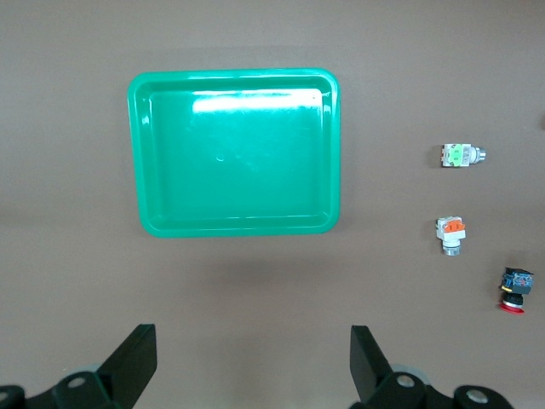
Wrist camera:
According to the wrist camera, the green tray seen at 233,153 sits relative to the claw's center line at 11.9 cm up.
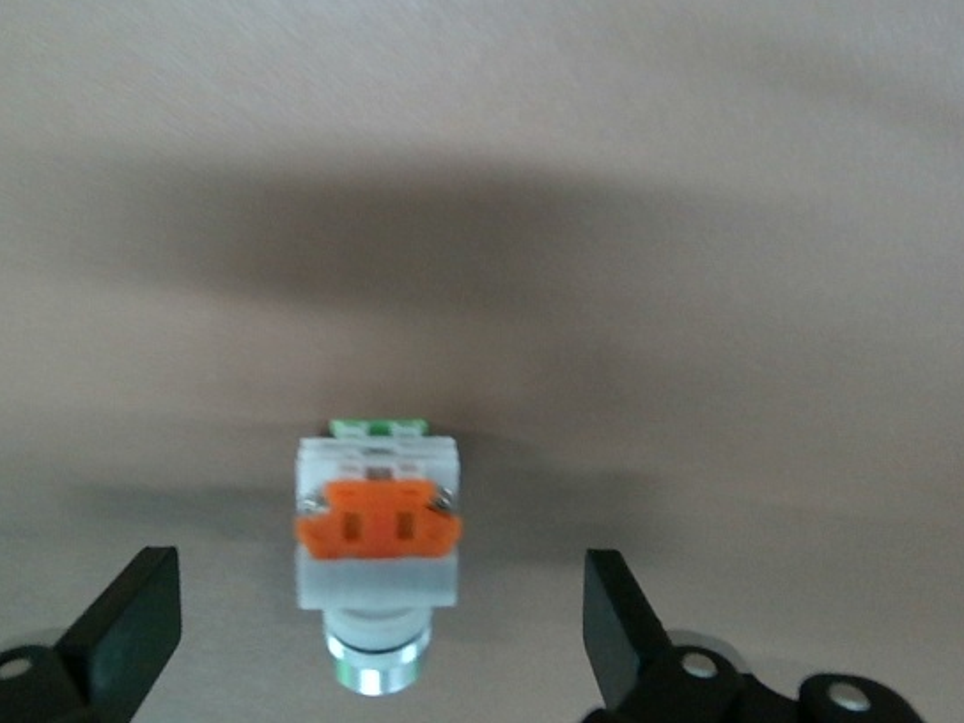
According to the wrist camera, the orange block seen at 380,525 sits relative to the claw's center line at 2.0 cm up.
